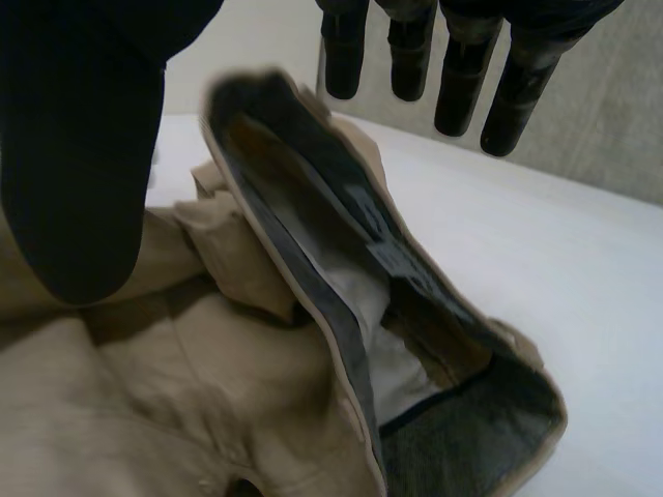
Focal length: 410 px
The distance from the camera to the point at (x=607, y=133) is 0.586 m.
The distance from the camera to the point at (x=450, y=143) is 0.753 m.
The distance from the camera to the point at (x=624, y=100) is 0.564 m.
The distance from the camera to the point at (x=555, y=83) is 0.616 m.
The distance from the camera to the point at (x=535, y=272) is 0.372 m.
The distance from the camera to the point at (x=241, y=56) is 0.784 m.
